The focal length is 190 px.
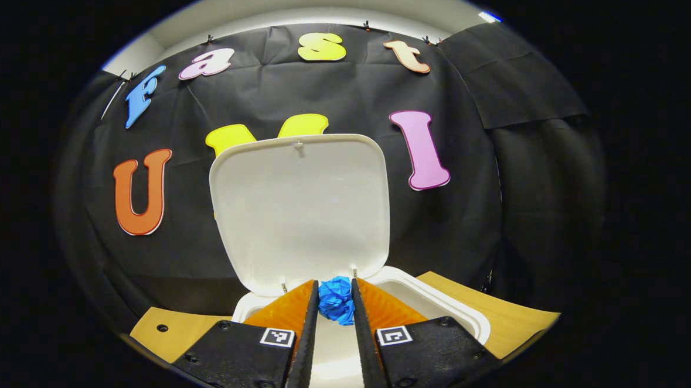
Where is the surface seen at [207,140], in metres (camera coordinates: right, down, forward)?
(-0.357, -0.167, 0.373)

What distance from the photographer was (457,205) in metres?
0.550

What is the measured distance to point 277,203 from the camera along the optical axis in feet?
0.542

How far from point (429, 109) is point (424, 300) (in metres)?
0.679

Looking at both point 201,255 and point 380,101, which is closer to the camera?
point 201,255

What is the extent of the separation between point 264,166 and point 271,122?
363mm

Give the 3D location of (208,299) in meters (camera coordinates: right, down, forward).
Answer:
(-0.381, 0.333, 0.337)

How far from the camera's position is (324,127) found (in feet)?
1.567

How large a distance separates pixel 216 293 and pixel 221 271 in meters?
0.092

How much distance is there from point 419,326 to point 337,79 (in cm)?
68.6

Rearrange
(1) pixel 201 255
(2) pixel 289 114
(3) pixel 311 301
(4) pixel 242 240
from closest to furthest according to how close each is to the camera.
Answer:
(3) pixel 311 301 < (4) pixel 242 240 < (1) pixel 201 255 < (2) pixel 289 114

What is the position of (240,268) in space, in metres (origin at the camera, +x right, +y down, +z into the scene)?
(-0.110, 0.089, 0.159)

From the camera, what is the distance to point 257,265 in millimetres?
165

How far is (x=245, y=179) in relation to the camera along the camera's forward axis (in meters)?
0.153

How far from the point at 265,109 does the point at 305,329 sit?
1.775ft

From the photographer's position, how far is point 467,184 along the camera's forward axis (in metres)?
0.550

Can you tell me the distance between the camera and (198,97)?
361 millimetres

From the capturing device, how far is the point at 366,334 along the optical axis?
6.4 cm

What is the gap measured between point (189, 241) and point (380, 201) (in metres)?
0.468

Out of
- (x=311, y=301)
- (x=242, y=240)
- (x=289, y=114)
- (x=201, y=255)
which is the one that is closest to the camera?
(x=311, y=301)

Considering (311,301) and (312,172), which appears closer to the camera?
(311,301)

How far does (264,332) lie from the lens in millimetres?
56

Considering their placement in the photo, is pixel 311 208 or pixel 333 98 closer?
pixel 311 208
